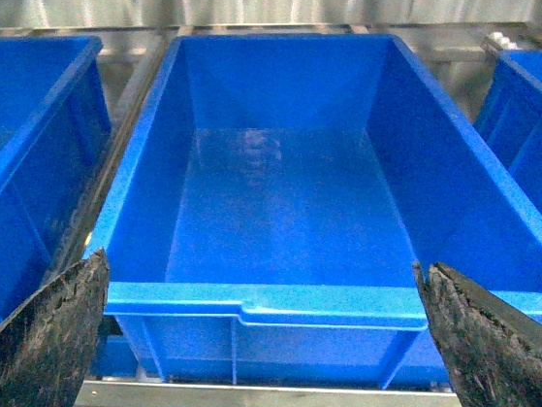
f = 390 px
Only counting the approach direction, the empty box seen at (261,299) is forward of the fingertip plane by 11 cm.
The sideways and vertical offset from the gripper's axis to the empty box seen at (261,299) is 1 cm right and 12 cm down.
